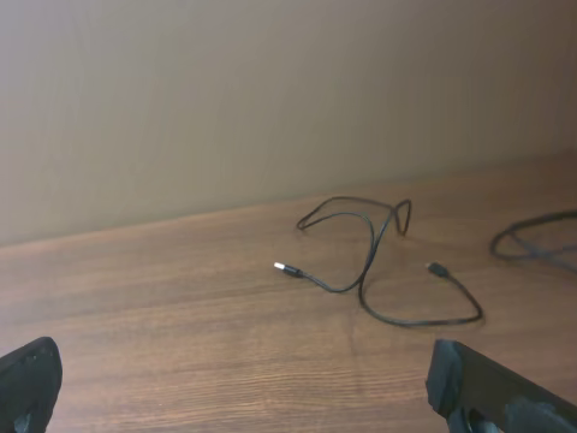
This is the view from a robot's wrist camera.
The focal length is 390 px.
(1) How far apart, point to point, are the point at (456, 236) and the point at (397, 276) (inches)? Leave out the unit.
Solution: 4.1
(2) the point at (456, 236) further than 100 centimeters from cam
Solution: No
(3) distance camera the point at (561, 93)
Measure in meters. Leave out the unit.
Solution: 0.608
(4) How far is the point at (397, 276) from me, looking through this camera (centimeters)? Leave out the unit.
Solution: 41.8
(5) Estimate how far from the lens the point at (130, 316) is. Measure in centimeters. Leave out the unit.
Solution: 41.2
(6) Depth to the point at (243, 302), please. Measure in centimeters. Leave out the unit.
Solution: 41.0
